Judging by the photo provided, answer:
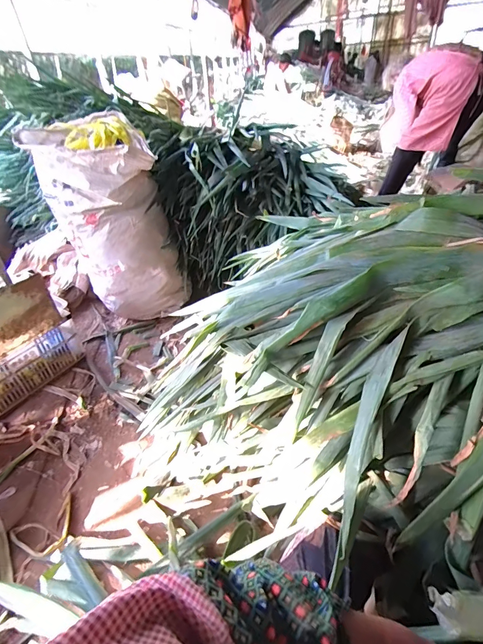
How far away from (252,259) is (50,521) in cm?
84.6

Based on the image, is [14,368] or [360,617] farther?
[14,368]

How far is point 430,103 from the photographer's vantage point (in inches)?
73.11

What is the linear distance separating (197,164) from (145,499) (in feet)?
3.863

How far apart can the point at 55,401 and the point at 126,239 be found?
63.2cm

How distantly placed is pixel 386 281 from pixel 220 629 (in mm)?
408

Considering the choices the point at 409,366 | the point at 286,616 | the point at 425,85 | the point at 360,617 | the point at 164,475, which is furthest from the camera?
the point at 425,85

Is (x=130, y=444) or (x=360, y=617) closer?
(x=360, y=617)

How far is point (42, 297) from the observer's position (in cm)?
98.4

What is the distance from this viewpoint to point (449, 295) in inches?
16.35

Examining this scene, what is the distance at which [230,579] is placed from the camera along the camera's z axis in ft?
0.974

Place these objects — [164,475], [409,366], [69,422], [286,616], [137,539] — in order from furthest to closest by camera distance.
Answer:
[69,422] > [164,475] > [137,539] > [409,366] > [286,616]

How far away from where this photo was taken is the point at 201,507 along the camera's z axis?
86.6 centimetres

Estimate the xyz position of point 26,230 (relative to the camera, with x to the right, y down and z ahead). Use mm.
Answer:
(-1189, -504, 1886)

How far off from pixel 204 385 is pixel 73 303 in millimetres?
1183

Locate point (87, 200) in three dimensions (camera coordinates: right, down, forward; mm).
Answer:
(-564, -444, 1246)

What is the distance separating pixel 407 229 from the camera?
500 millimetres

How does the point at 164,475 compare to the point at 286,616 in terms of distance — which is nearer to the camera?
the point at 286,616

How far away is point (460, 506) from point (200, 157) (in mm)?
1368

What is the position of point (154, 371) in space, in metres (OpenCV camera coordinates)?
(-0.325, 0.185, 1.280)

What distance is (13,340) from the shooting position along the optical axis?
3.126 feet

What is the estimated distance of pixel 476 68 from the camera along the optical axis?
1.692 metres

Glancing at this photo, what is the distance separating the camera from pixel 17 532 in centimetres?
81.2
